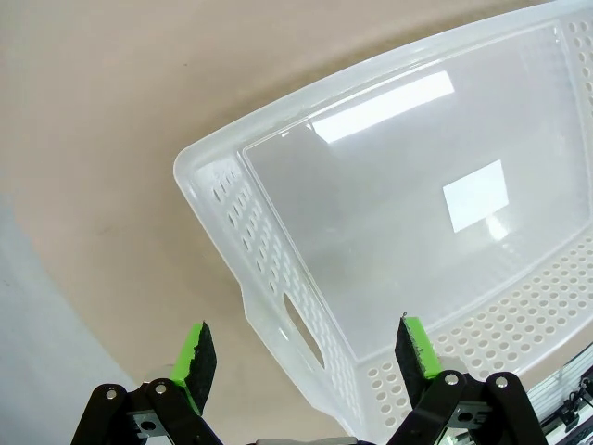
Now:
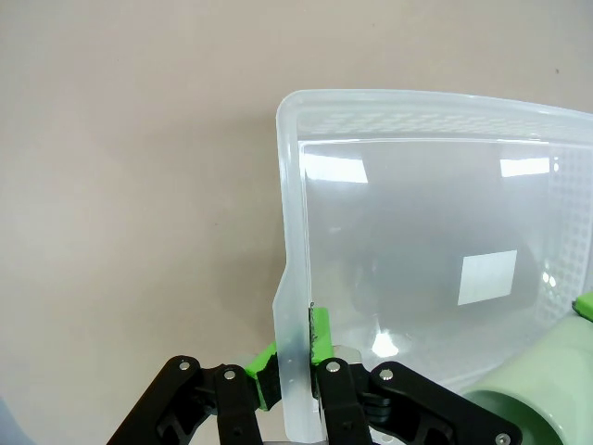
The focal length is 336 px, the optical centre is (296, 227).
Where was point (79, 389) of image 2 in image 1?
hidden
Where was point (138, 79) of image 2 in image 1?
out of view
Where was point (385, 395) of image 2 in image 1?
on the gripper
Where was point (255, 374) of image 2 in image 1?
on the gripper
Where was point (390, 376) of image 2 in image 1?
on the gripper
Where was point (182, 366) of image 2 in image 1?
on the gripper
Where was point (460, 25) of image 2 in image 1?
out of view
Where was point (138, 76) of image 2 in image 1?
out of view
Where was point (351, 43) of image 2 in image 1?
out of view
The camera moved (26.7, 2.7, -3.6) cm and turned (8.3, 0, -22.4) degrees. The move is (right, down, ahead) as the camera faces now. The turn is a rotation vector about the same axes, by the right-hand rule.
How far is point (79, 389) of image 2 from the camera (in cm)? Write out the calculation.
Match in image 1: hidden, so can't triangulate
Depth ~ 26.6 cm
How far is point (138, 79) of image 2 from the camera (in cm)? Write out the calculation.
Match in image 1: out of view, so can't triangulate
Depth ~ 20.4 cm
